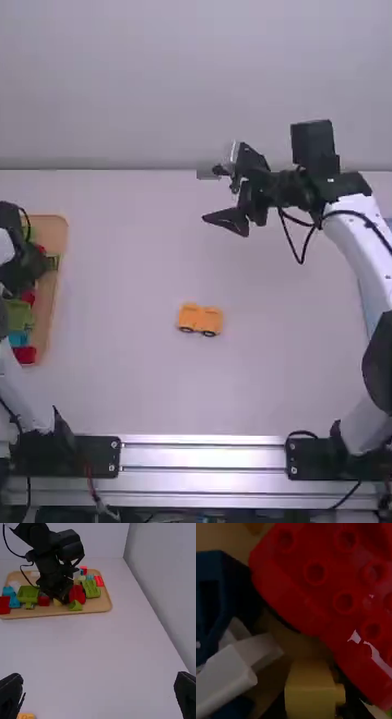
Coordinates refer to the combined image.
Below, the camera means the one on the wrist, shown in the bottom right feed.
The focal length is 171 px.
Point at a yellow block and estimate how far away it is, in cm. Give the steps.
Pixel: (313, 702)
Edge pixels: (284, 694), (345, 694)
Apparent size = 345 − 284 = 61 px
Physical size ≈ 2.6 cm
Depth = focal length × physical size / apparent size = 171 × 2.6 / 61 = 7.3 cm
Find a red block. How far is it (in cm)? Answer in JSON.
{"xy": [317, 605], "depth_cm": 6.4}
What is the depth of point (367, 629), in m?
0.066
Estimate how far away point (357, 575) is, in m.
0.064
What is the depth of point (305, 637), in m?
0.095
